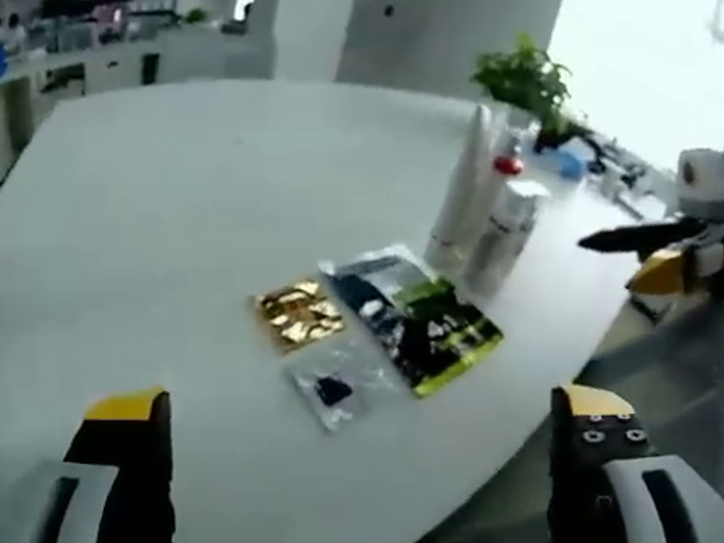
Looking at the surface at x=282, y=372 and the surface at x=508, y=303, the one further back is the surface at x=508, y=303.
Of the surface at x=522, y=456 and the surface at x=574, y=31, the shallower in depth is the surface at x=522, y=456.
The depth at the surface at x=411, y=286 is 332 mm.
Seen from the camera, the surface at x=120, y=388 lies further off than the surface at x=606, y=432 by about 118 mm.
A string stretched from the surface at x=411, y=286 to the surface at x=282, y=372 would measure 154 mm.
